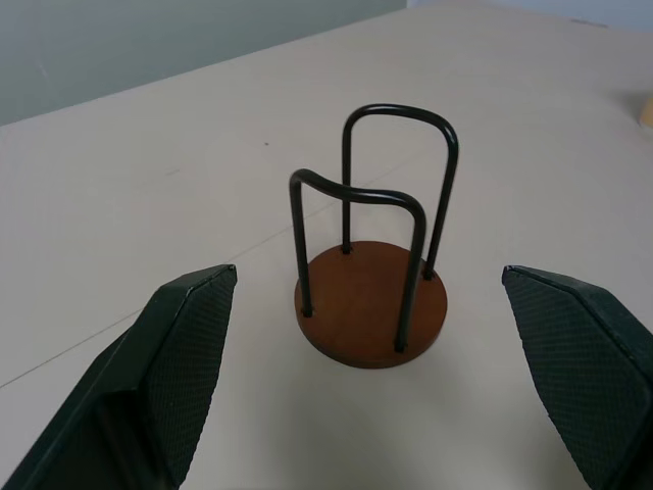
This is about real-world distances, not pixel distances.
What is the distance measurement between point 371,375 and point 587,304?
146mm

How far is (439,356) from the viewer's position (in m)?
0.211

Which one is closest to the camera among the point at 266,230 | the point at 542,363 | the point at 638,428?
the point at 638,428

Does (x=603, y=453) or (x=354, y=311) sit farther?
(x=354, y=311)

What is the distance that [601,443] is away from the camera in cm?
6.7

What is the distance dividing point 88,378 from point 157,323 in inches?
0.51

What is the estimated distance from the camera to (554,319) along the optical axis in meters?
0.082

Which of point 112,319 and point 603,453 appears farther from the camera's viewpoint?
point 112,319

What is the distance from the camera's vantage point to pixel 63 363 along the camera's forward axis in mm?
223

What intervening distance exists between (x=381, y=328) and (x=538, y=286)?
13.0 centimetres

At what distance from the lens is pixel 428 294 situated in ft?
0.743

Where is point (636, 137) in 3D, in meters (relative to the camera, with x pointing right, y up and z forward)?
(0.303, 0.109, 0.390)

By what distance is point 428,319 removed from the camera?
0.706 ft

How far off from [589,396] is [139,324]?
0.260 ft

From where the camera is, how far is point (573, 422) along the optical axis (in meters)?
0.074

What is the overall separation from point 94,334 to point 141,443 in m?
0.209

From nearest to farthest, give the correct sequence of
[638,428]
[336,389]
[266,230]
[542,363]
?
[638,428] < [542,363] < [336,389] < [266,230]

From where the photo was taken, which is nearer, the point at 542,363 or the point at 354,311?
the point at 542,363

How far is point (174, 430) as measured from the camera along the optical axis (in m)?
0.068

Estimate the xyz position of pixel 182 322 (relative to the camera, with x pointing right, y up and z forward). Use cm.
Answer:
(-2.5, -1.3, 7.0)

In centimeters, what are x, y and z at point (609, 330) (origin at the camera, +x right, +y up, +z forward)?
(4.7, -1.4, 6.6)

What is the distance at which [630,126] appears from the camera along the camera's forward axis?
16.03 inches
